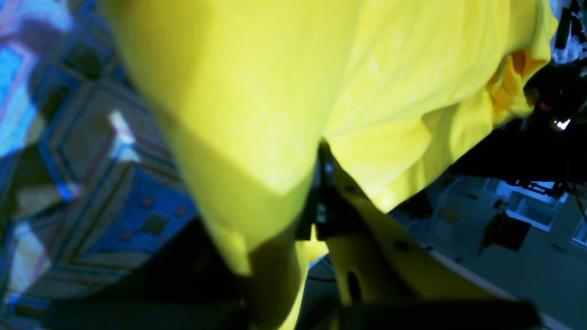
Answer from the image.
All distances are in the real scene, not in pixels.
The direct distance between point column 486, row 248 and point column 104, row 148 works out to 268.4 cm.
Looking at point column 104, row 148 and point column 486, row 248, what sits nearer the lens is point column 104, row 148.
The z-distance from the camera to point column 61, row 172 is 6.9 cm.
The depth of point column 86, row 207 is 7.5 cm.
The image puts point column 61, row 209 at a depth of 7.1 cm.
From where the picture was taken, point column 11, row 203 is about 6.4 cm away.
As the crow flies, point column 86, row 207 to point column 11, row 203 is 1.6 cm.
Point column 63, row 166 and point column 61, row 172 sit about 0.2 cm from each other.
